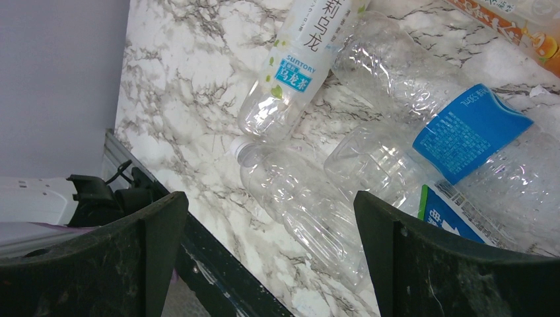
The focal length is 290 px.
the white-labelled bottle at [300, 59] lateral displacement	right 26 mm
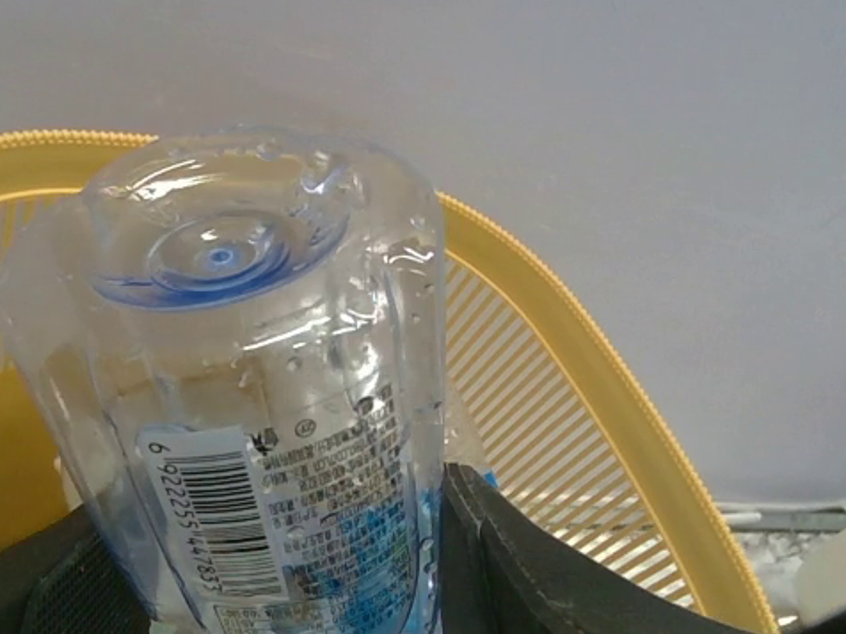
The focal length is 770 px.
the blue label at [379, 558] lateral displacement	right 13 mm
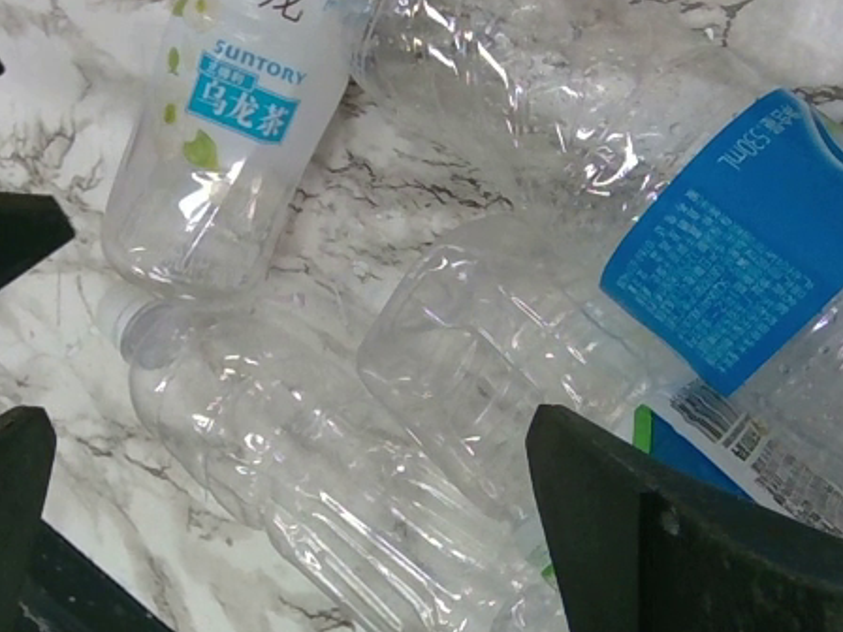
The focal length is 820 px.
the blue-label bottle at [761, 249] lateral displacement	right 95 mm
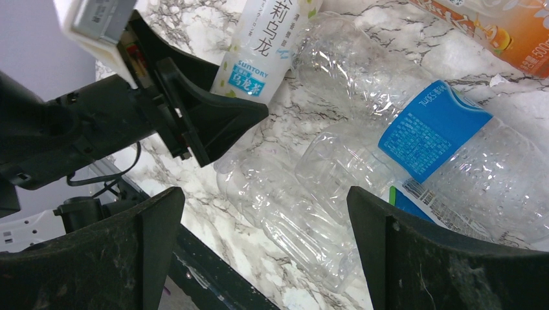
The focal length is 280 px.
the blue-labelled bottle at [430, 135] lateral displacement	right 99 mm
